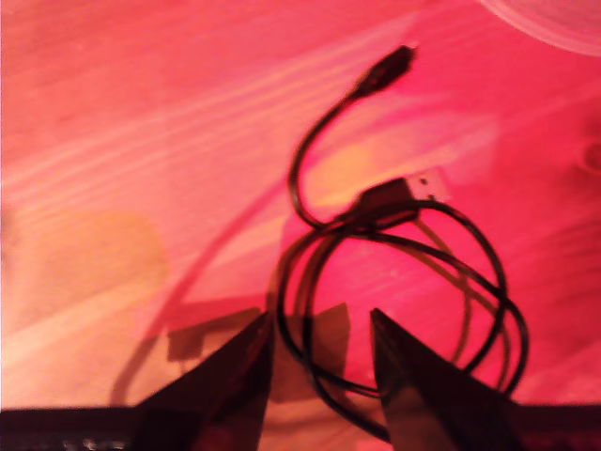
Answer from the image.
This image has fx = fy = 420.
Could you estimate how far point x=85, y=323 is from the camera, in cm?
14.8

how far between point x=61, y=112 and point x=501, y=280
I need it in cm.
17.0

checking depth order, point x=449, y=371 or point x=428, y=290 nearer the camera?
point x=449, y=371

